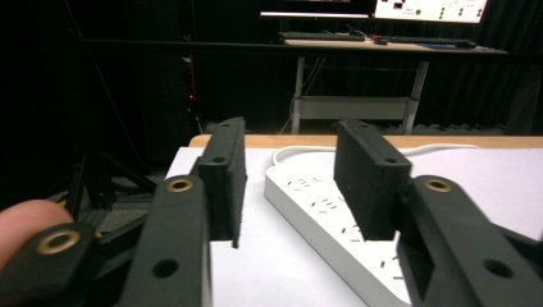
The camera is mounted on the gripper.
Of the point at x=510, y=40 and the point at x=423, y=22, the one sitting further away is the point at x=510, y=40.
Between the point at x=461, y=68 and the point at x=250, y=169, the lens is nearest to the point at x=250, y=169.
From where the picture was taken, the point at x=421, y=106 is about 2.45 m away.
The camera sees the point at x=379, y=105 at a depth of 1.91 m.
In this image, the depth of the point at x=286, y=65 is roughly 1.80 m.
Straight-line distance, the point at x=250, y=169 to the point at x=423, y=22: 1.67 m.
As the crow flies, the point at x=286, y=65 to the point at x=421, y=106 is 1.41 m.
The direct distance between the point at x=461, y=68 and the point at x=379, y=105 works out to 1.01 m.
